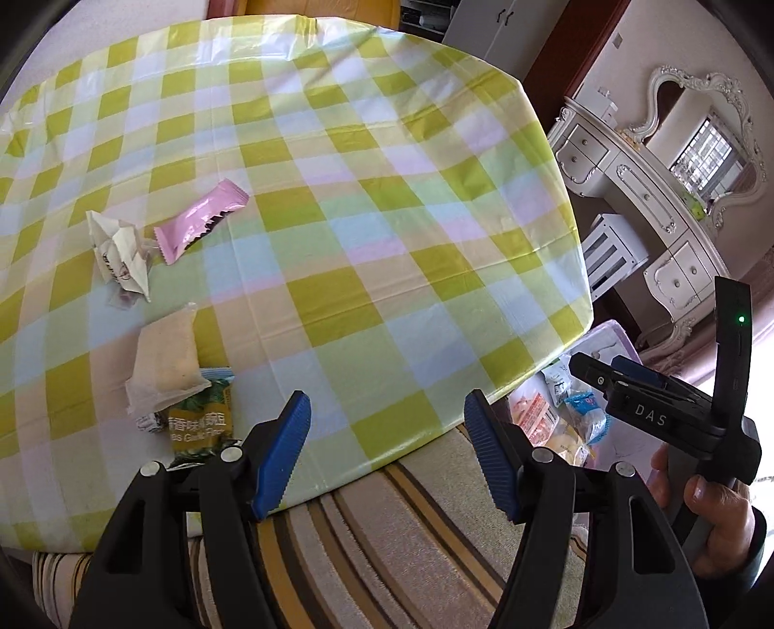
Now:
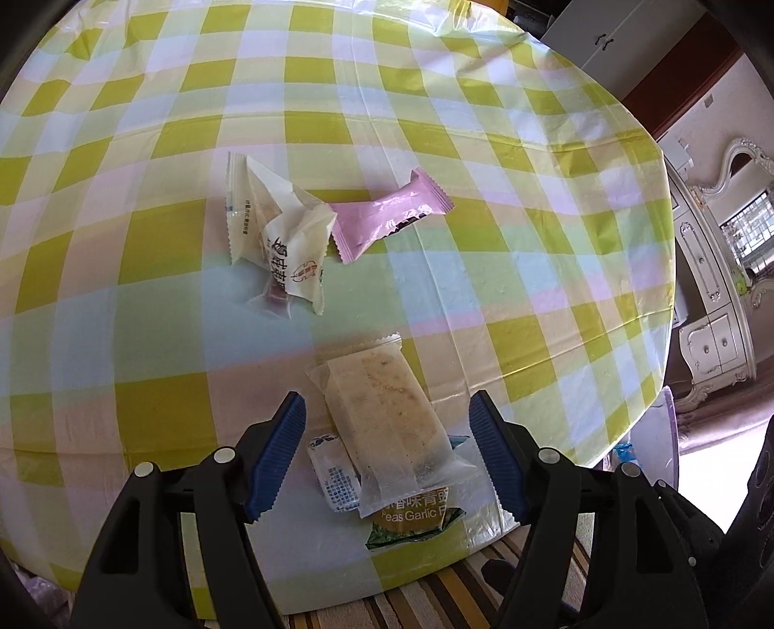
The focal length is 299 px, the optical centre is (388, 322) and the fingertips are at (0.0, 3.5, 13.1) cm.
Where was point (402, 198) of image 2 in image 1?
[201, 204]
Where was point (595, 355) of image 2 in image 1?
[452, 293]
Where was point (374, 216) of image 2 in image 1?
[183, 224]
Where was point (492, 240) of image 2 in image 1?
[306, 215]
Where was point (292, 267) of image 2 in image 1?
[118, 271]
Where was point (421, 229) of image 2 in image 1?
[234, 224]
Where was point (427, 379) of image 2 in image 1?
[223, 334]
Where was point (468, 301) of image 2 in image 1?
[268, 269]
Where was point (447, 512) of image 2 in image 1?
[227, 433]
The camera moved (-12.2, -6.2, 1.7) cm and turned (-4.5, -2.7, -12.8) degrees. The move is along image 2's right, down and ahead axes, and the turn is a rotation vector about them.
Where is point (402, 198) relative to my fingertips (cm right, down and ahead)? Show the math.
Match in image 1: (201, 204)
Lens distortion: too large to triangulate
Estimated depth: about 16.9 cm
Right of the camera: about 0.9 cm
Down from the camera: about -7.5 cm
From the fingertips = (right, down, depth) - fingertips = (0.9, -7.5, 16.9) - (0.0, 3.5, 13.1) = (0.9, -11.0, 3.8) cm
Is that point where the fingertips would close? no
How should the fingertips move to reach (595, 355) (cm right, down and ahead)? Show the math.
Match in image 1: (452, 293)
Lens distortion: too large to triangulate
Estimated depth: about 23.1 cm
Right of the camera: about 19.5 cm
Down from the camera: about 3.2 cm
From the fingertips = (right, down, depth) - fingertips = (19.5, 3.2, 23.1) - (0.0, 3.5, 13.1) = (19.5, -0.3, 10.0) cm
Is that point where the fingertips would close? no
